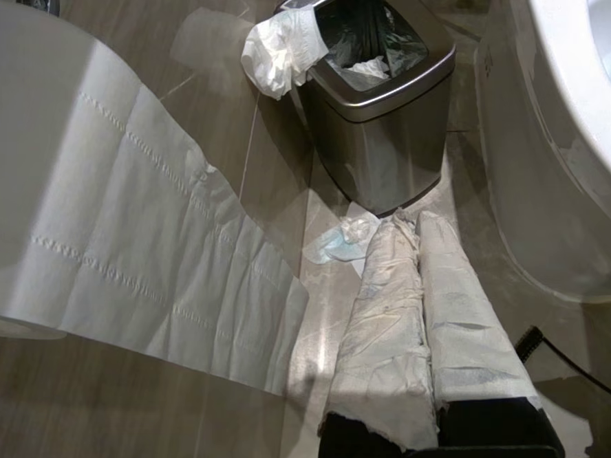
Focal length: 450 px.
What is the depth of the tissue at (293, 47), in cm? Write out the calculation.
Physical size ≈ 10.0 cm
Opposite edges: (246, 73), (320, 34)
Apparent size = √((320 - 246)² + (73 - 34)²) = 84 px
Depth = focal length × physical size / apparent size = 450 × 10.0 / 84 = 53.6 cm
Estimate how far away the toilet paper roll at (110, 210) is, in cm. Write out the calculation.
Physical size ≈ 10.2 cm
Opposite edges: (80, 335), (142, 85)
Apparent size = √((142 - 80)² + (335 - 85)²) = 258 px
Depth = focal length × physical size / apparent size = 450 × 10.2 / 258 = 17.8 cm
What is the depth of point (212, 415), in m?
0.46
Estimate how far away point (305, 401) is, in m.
0.69
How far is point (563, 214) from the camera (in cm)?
55.7
